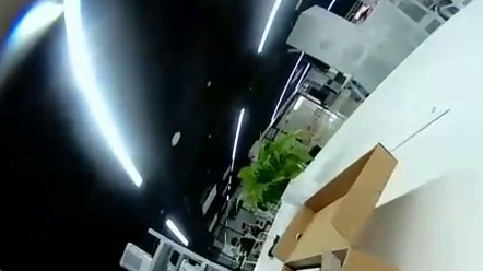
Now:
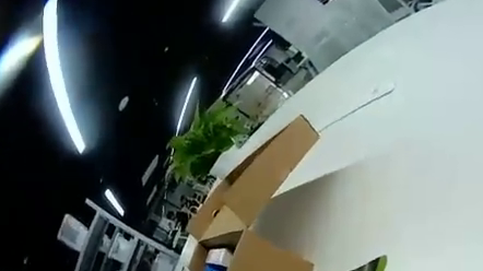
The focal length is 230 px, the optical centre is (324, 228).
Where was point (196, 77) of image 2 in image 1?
[243, 108]
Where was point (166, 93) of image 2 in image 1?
[217, 125]
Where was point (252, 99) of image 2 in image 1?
[302, 124]
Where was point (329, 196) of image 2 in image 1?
[411, 216]
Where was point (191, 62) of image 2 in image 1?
[237, 94]
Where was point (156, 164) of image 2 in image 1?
[215, 194]
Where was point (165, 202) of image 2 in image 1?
[227, 229]
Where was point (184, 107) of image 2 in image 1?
[236, 138]
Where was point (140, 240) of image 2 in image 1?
[207, 266]
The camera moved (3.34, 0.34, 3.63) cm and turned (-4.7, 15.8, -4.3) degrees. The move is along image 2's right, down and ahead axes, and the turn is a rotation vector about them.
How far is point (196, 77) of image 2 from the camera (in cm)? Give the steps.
Same point in image 1: (243, 108)
Lens distortion: too large to triangulate
Estimated depth ≈ 341.5 cm
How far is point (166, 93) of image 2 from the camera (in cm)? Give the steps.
Same point in image 1: (217, 125)
Lens distortion: too large to triangulate
Estimated depth ≈ 289.0 cm
